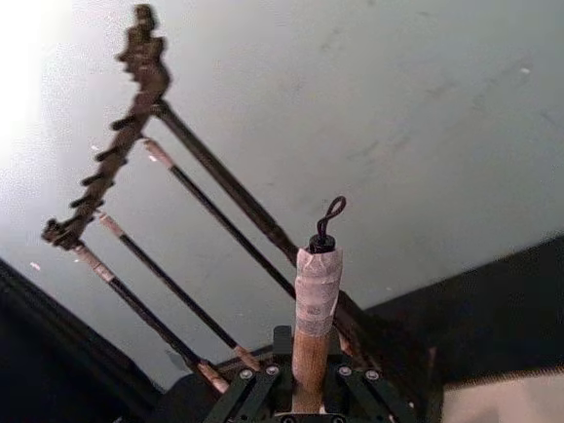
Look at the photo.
Pick the nearer of point 516,64 and point 374,180. Answer in JSON.

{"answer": "point 516,64"}

Is point 166,138 less than 200 mm away from where the picture was taken? Answer in JSON.

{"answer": false}

Looking at this photo, what's the depth of point 2,241? Report lengths in mm. Answer in JSON.

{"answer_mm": 945}

Quick one: depth of point 428,302? Report lengths in mm. Answer in JSON.

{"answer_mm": 440}

What's farther from the viewpoint: point 283,133 or point 75,175? Answer in JSON.

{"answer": "point 75,175"}

Can you measure point 428,302 to point 2,241? Report lengths in mm. Answer in JSON.

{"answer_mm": 995}

